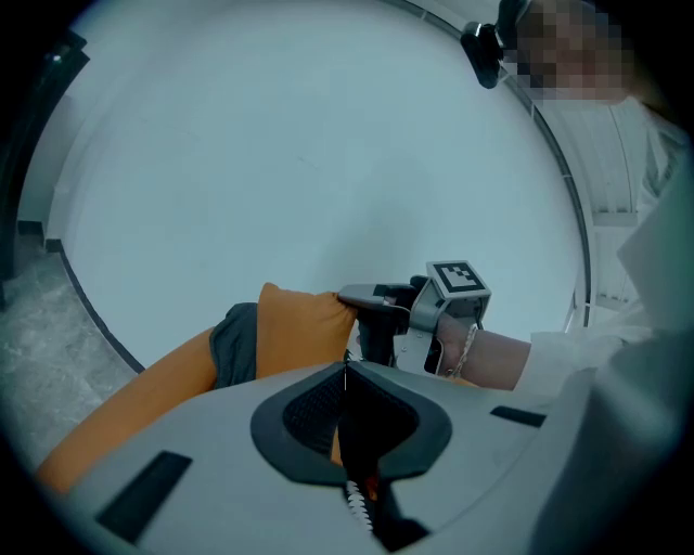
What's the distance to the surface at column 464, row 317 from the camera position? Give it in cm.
Approx. 18.0 centimetres.
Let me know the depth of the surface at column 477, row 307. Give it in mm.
Approx. 169 millimetres.
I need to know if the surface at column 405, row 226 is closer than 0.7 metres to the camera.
Yes.
